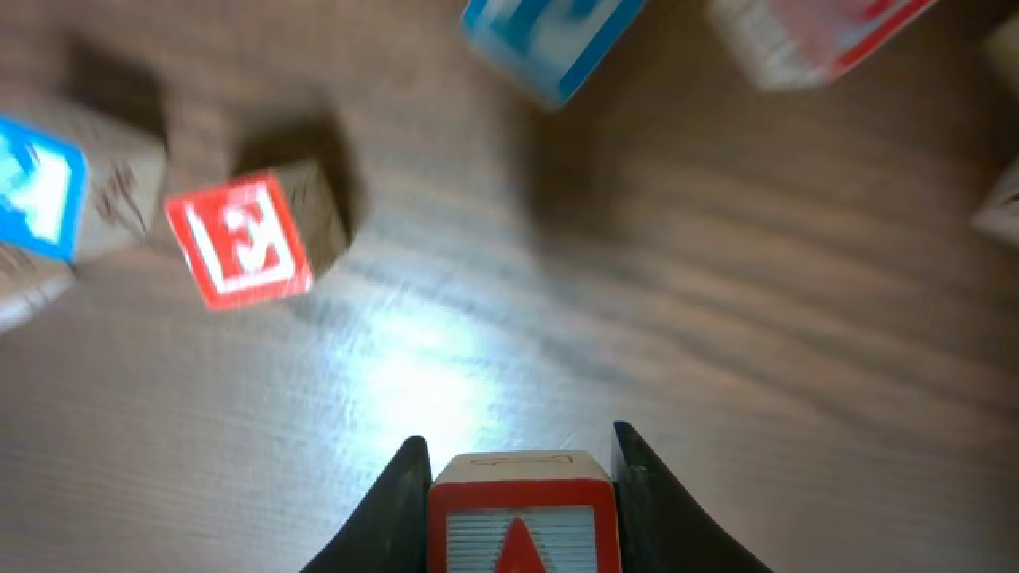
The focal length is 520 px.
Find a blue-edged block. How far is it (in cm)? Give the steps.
Pixel: (43, 167)
Endpoints: (43, 132), (43, 255)
Apparent size = 255 - 132 = 123 px
Physical size: about 3.1 cm
Depth = focal length * physical size / apparent size = 520 * 3.1 / 123 = 13.1 cm
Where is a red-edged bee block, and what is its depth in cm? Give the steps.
Pixel: (521, 506)
Endpoints: (429, 512), (615, 512)
Apparent size = 615 - 429 = 186 px
Physical size: about 2.7 cm
Depth = focal length * physical size / apparent size = 520 * 2.7 / 186 = 7.5 cm
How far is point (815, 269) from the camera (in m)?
0.157
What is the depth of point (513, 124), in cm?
14.6
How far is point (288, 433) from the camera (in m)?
0.181
